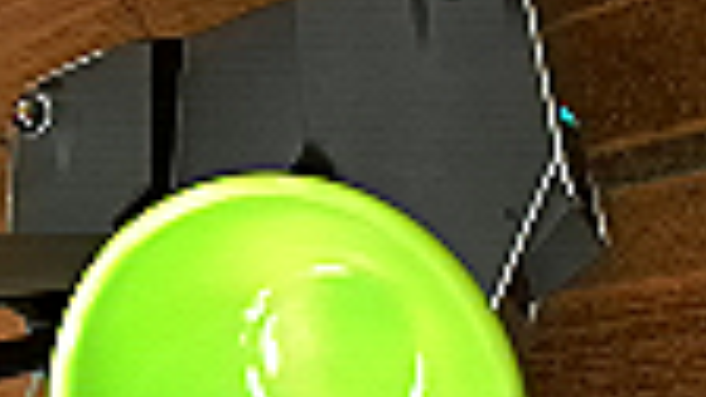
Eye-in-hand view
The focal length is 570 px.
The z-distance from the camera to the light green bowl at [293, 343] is 16.7cm.
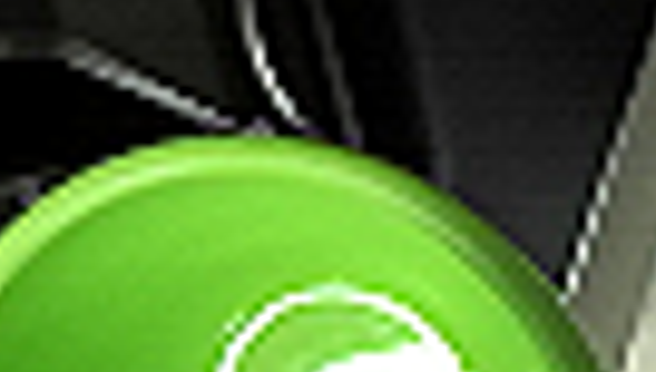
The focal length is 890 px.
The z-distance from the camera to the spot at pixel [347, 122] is 45.3cm.
